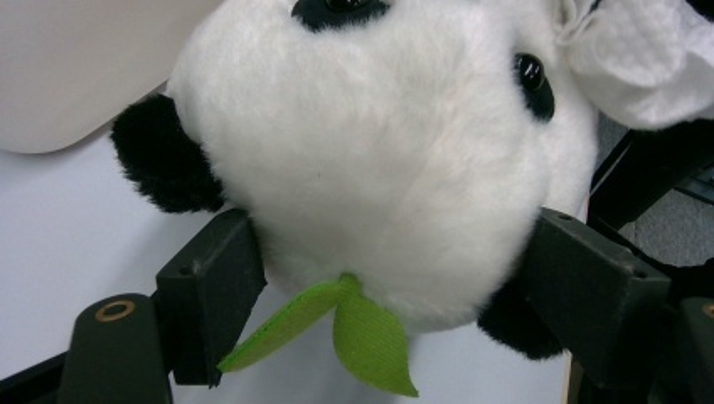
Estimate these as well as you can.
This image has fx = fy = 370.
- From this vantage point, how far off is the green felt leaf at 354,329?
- 8.3 cm
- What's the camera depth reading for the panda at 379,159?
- 6.9 cm
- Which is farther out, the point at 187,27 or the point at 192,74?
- The point at 187,27
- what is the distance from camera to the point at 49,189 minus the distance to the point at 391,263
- 11.9 cm
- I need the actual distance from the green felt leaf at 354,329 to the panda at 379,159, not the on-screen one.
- 4.0 cm
